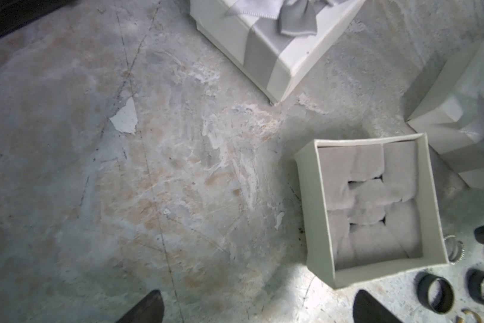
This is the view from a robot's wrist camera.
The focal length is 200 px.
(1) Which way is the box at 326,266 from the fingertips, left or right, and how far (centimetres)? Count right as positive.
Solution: 3.6
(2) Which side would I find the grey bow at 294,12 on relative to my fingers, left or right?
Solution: right
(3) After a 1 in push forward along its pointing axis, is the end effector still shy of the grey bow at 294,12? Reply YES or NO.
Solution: YES
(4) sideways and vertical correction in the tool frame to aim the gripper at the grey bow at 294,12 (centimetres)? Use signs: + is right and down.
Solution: [1.9, -11.4]
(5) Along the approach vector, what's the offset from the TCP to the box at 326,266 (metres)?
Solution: 0.013
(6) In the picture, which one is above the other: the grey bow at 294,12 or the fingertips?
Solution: the grey bow at 294,12
